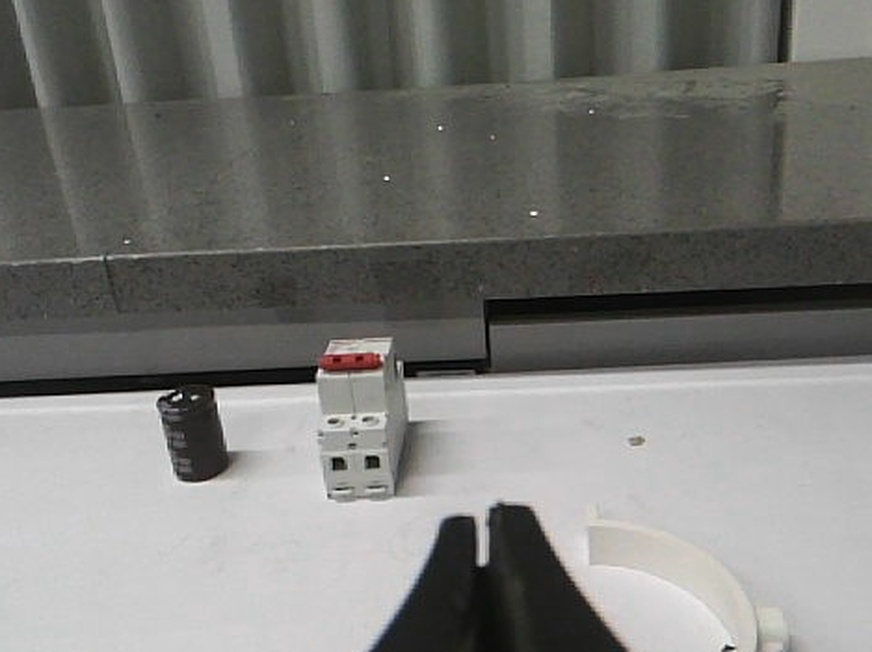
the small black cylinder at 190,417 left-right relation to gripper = Left.
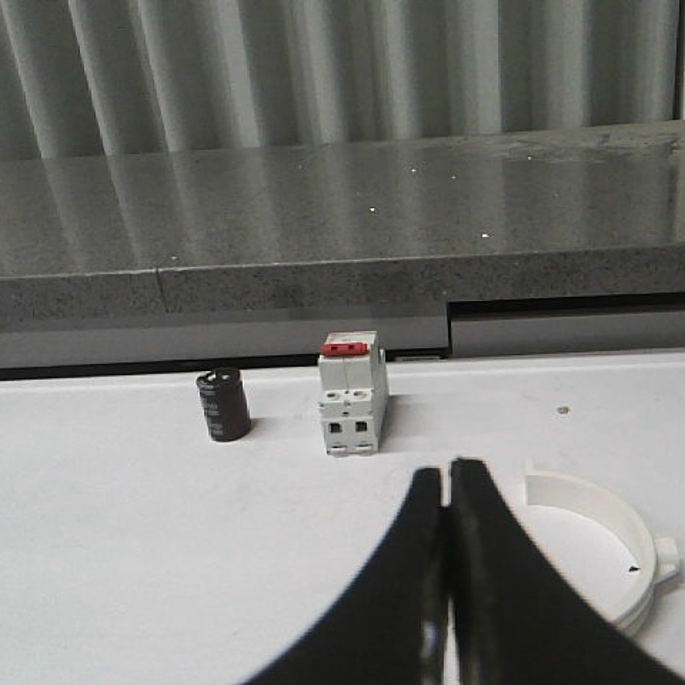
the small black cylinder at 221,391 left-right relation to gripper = Left.
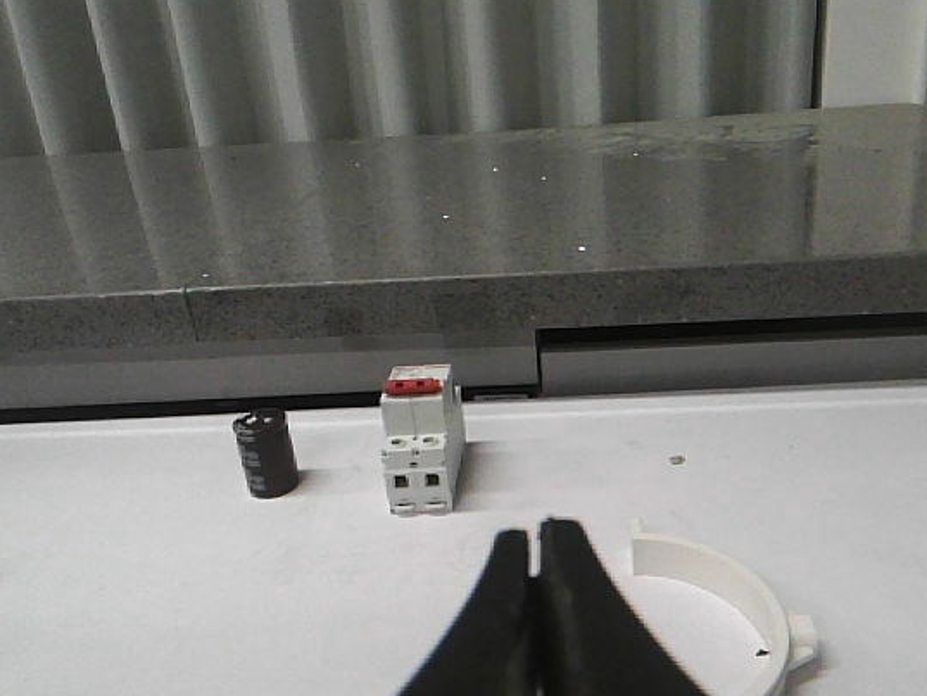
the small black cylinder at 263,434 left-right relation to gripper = Left.
